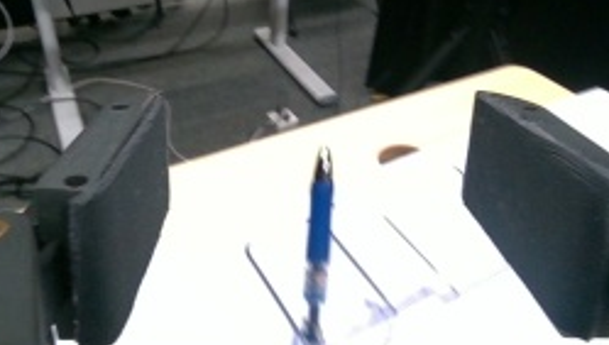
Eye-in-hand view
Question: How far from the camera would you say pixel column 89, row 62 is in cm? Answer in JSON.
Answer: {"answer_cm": 175.1}

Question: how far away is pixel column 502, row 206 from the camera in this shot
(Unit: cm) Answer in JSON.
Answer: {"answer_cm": 10.2}

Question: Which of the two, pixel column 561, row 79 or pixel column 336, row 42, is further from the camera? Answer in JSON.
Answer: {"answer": "pixel column 336, row 42"}

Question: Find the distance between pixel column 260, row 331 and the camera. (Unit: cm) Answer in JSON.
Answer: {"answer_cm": 32.8}

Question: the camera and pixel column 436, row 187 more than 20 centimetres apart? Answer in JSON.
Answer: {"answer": true}

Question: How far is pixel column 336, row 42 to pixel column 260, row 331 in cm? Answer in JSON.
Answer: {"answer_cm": 175.2}

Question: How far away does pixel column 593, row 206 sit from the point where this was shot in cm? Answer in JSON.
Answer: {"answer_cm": 7.9}

